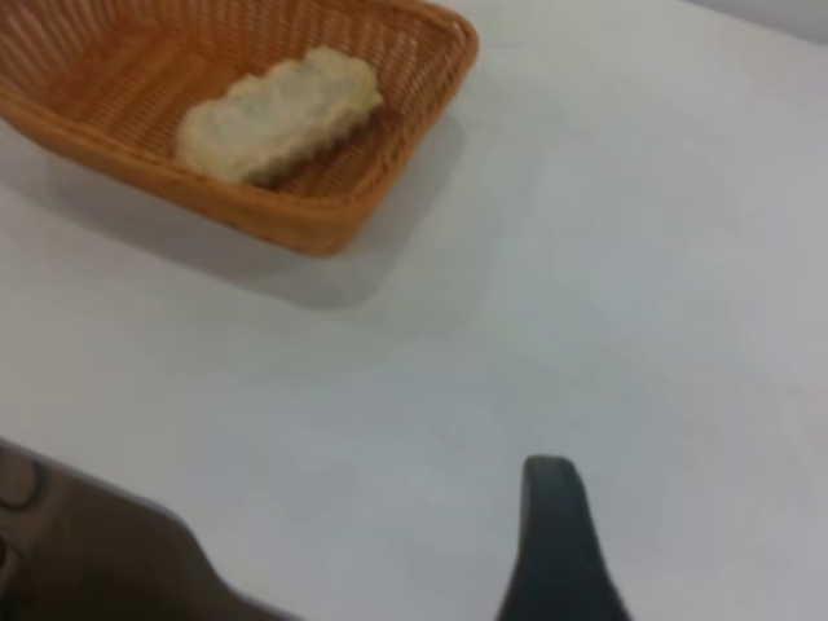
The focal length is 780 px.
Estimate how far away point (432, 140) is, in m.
0.560
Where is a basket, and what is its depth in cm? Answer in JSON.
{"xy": [101, 76], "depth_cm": 55.1}
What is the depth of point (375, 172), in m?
0.422
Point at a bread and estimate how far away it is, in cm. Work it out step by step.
Position in the image: (246, 136)
Endpoints: (253, 77), (302, 159)
Apparent size = √((302 - 253)² + (159 - 77)²) = 96 px
Real size ≈ 6.1 cm
Distance = focal length · real size / apparent size = 780 · 6.1 / 96 = 49.6 cm
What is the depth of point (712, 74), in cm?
61.9
